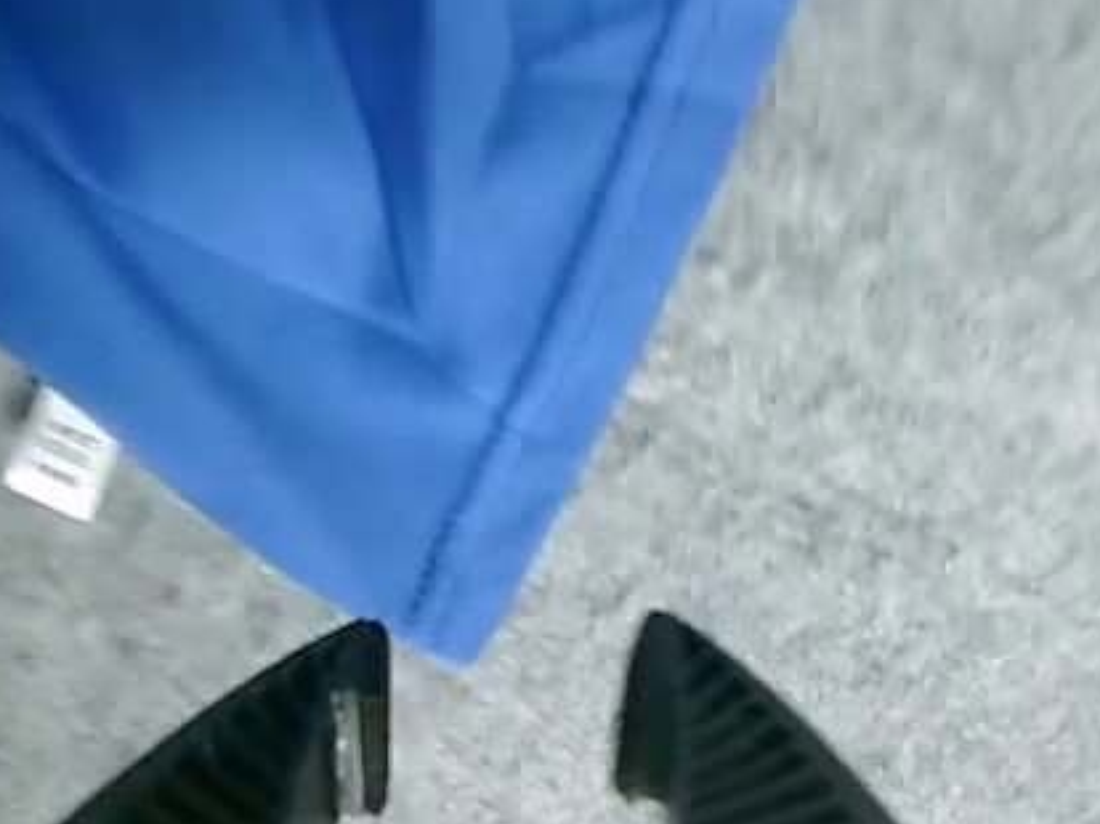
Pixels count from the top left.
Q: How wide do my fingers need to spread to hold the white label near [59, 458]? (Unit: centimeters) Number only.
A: 1.6
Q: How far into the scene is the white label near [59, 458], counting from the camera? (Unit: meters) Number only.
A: 0.205
